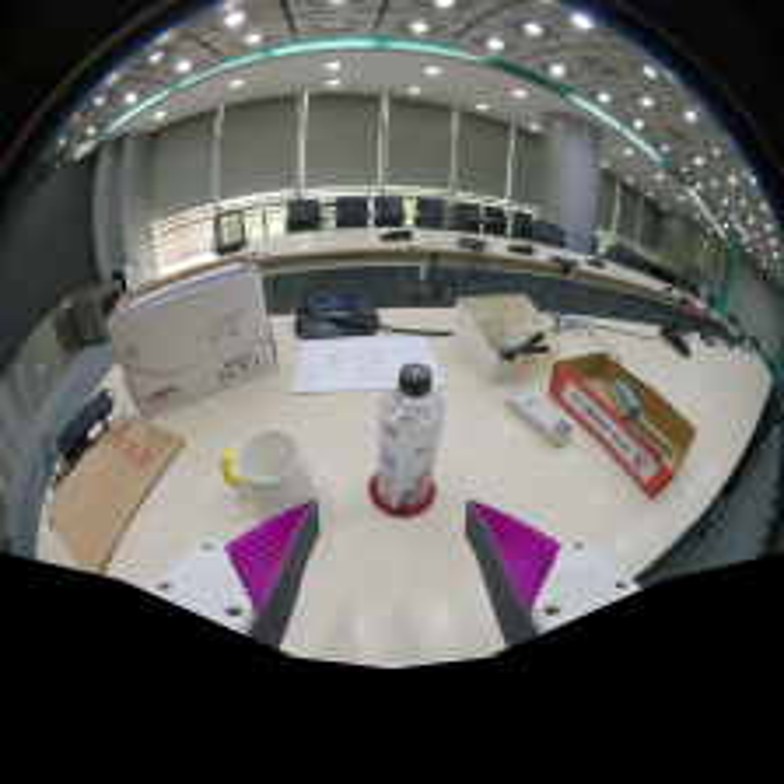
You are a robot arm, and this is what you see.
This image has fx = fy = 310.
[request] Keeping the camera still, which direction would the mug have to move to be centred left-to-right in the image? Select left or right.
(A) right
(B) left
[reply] A
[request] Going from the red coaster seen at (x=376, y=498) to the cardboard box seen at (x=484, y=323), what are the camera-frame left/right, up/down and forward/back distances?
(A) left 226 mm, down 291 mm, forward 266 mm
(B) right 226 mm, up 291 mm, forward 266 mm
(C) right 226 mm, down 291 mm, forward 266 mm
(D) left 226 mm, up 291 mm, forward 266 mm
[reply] B
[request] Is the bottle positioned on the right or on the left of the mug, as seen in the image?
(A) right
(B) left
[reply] A
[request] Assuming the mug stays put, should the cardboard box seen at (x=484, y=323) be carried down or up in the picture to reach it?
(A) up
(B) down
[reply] B
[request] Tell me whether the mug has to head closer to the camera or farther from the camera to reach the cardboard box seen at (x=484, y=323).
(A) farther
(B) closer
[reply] A
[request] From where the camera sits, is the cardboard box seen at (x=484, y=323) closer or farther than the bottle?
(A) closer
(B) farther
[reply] B
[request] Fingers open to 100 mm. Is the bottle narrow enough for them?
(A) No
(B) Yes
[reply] B
